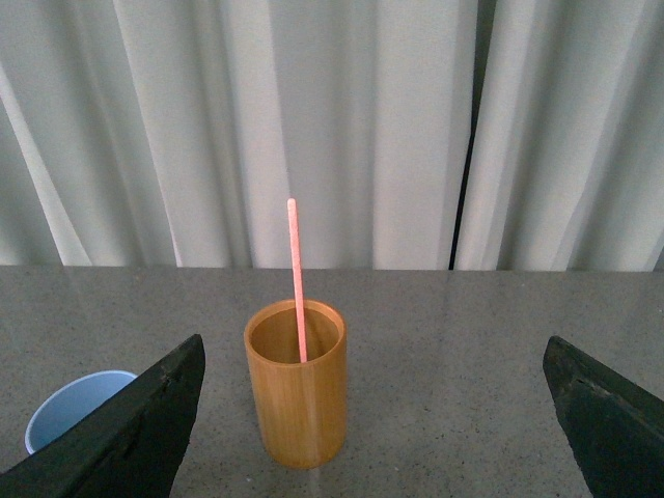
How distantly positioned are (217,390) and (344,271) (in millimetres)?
275

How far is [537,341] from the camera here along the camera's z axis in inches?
19.69

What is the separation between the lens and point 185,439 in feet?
0.29

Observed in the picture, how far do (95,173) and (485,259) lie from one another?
59.6cm

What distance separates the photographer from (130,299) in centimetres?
59.1

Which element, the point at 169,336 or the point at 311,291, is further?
the point at 311,291

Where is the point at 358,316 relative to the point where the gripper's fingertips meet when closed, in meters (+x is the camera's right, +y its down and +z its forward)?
(0.026, 0.060, 0.447)

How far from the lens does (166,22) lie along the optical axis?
0.48m

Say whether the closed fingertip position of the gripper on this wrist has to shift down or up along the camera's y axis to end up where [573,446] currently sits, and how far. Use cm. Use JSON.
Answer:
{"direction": "down", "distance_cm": 1.9}

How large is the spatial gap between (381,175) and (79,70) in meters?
0.43

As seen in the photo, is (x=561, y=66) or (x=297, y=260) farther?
(x=561, y=66)

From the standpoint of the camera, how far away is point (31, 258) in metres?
0.71

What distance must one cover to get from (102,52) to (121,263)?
0.32 m

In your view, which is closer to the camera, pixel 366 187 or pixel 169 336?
pixel 169 336

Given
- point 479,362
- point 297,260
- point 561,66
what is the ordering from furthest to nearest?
point 561,66 > point 479,362 > point 297,260

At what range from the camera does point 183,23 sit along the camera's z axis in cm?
49.1

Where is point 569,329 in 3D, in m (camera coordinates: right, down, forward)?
(0.299, 0.095, 0.519)

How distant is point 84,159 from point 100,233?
12.2cm

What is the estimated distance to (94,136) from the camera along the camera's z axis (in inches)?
23.03

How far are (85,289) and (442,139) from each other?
55.6cm

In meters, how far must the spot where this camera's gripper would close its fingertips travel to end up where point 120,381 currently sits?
0.29

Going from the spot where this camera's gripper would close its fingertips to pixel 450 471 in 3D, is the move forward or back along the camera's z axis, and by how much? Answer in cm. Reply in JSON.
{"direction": "forward", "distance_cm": 25.6}

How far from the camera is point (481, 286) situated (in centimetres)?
60.3

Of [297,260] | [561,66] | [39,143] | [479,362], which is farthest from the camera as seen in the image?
[39,143]

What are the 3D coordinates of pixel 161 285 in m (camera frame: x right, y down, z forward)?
(-0.257, 0.047, 0.619)

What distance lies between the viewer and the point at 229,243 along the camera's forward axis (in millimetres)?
674

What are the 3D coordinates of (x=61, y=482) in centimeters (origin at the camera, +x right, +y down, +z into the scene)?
(-3.8, 3.2, 5.8)
